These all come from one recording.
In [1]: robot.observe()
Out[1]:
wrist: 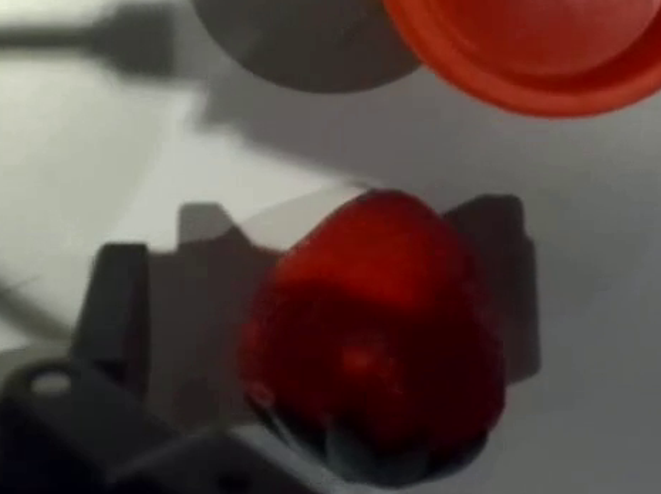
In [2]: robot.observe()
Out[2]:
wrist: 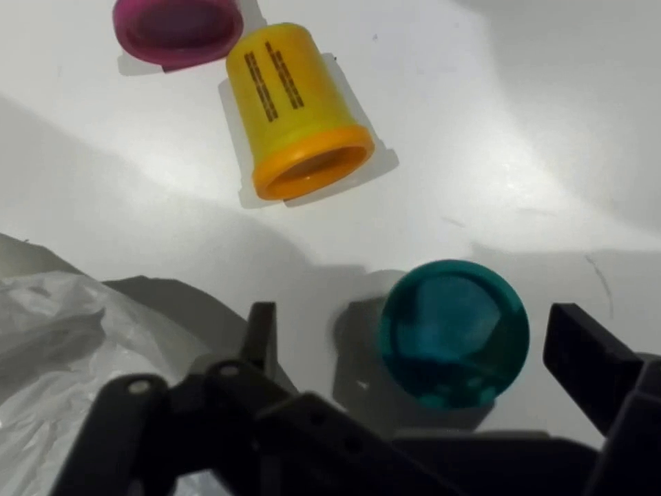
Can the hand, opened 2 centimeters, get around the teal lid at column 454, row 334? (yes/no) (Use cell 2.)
No.
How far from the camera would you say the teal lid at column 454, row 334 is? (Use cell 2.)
About 17.7 centimeters from the camera.
